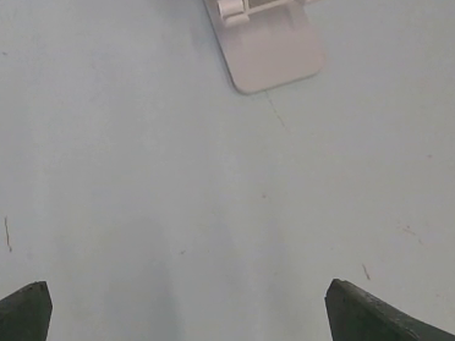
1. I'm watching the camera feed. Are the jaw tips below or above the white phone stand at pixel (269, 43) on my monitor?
In the camera image, the jaw tips are below the white phone stand at pixel (269, 43).
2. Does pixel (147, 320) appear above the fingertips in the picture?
No.
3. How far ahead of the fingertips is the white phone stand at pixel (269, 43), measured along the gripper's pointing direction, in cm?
23.7 centimetres along the approach axis.
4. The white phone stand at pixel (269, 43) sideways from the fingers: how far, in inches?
I'd say 2.2 inches right.
